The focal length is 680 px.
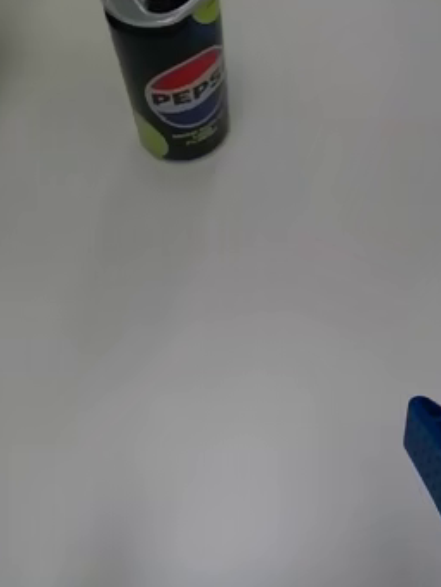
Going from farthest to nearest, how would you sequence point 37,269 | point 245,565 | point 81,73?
point 81,73, point 37,269, point 245,565

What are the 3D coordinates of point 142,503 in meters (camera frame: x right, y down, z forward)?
(-0.035, 0.091, 0.301)

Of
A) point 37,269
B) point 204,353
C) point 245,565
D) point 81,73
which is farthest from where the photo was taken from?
point 81,73

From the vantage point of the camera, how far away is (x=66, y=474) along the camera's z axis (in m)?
0.307

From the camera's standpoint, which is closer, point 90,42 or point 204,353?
point 204,353

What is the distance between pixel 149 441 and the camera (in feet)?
1.020

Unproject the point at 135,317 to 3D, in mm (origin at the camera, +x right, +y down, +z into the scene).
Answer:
(-42, 12, 335)

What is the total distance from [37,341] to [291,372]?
12.5 centimetres

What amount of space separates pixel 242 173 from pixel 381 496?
0.172m

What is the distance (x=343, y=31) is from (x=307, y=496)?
0.264 metres

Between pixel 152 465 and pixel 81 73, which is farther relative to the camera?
pixel 81 73

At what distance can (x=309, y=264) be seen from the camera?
340 millimetres

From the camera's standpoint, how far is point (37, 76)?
404mm

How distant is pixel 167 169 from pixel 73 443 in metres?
0.153

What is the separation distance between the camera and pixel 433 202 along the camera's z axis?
1.147 feet

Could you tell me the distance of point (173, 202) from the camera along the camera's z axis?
0.360m

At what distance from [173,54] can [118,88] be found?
4.39 inches

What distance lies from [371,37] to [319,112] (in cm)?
6.4

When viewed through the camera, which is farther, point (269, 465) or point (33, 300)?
point (33, 300)

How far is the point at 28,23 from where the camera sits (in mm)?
424

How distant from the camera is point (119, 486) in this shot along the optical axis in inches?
11.97

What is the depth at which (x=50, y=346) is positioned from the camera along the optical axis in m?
0.331

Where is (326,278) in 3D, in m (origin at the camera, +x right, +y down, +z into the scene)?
(0.051, -0.008, 0.337)
